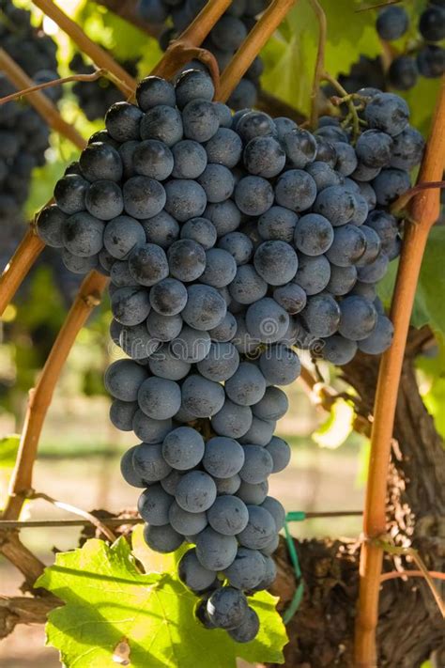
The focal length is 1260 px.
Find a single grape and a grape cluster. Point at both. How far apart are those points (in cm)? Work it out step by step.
Single grape: pixel (202, 396), depth ≈ 41.7 cm
Grape cluster: pixel (225, 300), depth ≈ 42.5 cm
Gap in the image plane ≈ 3.3 cm
Depth gap = 42.5 − 41.7 = 0.8 cm
Total distance = √(gap in the image plane² + depth gap²) = √(3.3² + 0.8²) = 3.4 cm
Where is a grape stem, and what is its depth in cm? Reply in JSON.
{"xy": [77, 512], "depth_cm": 49.3}
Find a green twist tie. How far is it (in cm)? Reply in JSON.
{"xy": [296, 567], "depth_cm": 54.1}
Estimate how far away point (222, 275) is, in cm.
41.6
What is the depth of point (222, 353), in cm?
42.1
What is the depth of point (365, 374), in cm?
60.9
